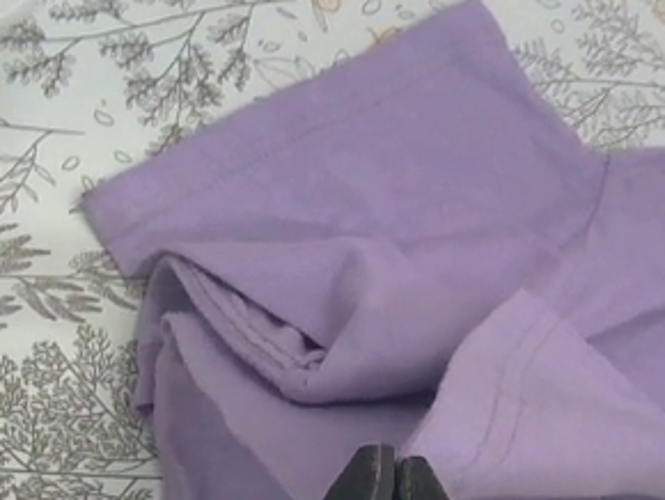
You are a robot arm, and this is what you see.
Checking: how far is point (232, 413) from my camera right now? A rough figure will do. 30 centimeters
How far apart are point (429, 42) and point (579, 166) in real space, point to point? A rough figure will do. 8 centimeters
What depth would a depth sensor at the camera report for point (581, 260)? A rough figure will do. 37 centimeters
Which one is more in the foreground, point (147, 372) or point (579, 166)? Point (147, 372)
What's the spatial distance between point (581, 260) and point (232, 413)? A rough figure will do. 16 centimeters
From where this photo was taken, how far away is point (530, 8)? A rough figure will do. 41 centimeters
